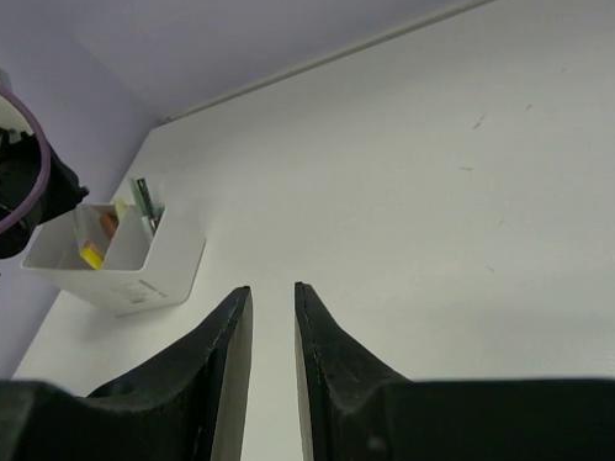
Query: What's nearer the camera in this picture, point column 305, row 237 or point column 97, row 116?
Result: Point column 305, row 237
Query: Which object has the greater depth, point column 147, row 234 or point column 531, row 79?
Result: Point column 147, row 234
Query: What's the depth to point column 203, row 280?
Result: ~0.554 metres
Query: Checking: how far is point column 211, row 366 from my camera right now?
Result: ~0.086 metres
